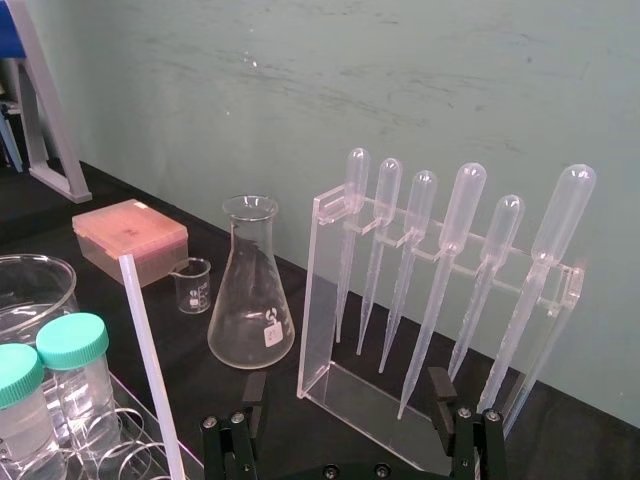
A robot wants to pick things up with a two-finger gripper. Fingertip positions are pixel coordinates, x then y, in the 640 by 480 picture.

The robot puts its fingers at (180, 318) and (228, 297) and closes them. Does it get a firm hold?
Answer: No

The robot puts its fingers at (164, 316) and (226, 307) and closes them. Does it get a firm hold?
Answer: No

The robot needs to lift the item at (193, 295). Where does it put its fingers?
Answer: [[163, 295], [222, 286]]

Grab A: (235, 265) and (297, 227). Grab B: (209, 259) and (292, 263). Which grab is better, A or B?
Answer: A

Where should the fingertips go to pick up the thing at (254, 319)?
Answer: [[210, 248], [289, 246]]

